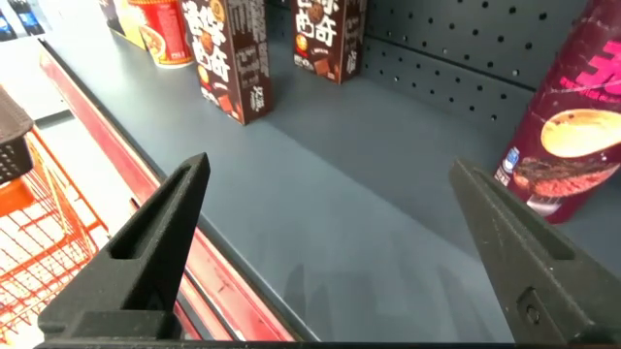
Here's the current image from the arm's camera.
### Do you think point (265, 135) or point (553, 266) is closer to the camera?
point (553, 266)

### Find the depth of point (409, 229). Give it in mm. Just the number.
245

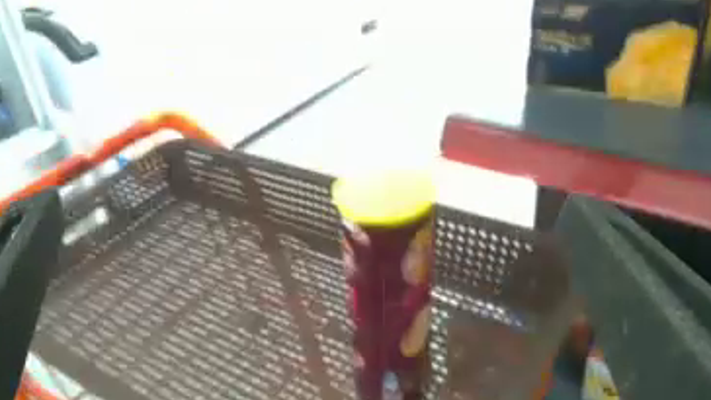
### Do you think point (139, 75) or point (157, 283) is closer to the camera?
point (157, 283)

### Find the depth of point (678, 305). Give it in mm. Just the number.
104

